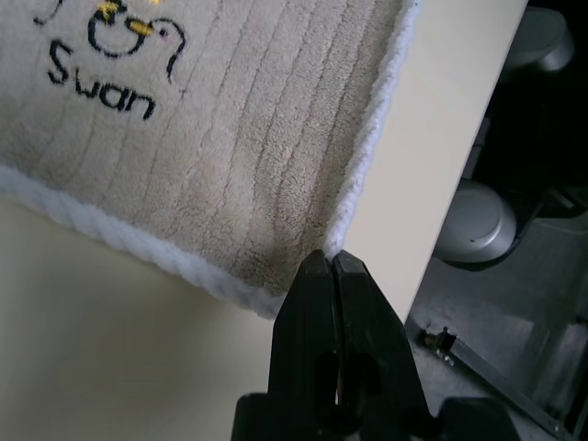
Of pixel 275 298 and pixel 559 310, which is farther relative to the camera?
pixel 559 310

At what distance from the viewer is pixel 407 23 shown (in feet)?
0.542

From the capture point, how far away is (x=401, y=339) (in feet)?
0.259

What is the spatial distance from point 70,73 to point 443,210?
211mm

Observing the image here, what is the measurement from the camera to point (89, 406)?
0.157 metres

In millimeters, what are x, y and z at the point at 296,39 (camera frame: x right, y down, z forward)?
(1, -80, 157)

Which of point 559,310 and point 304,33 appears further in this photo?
point 559,310

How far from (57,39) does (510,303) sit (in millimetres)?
1482

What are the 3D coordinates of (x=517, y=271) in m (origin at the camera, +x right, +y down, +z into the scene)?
(0.804, 0.173, 1.295)

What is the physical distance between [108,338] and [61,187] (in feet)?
0.227

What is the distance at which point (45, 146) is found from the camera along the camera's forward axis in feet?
0.430

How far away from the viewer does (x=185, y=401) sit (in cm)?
17.4

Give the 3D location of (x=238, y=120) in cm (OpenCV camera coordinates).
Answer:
(-2.3, -4.2, 15.0)

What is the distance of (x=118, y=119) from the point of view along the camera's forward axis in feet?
0.450

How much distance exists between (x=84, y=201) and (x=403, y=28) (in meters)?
0.154

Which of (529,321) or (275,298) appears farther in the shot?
(529,321)

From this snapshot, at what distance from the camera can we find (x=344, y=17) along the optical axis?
0.163 meters

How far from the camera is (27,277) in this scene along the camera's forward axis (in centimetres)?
14.6

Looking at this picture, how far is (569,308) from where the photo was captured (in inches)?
55.84

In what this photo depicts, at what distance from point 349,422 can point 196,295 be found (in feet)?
0.407

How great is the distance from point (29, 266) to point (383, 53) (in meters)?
0.175
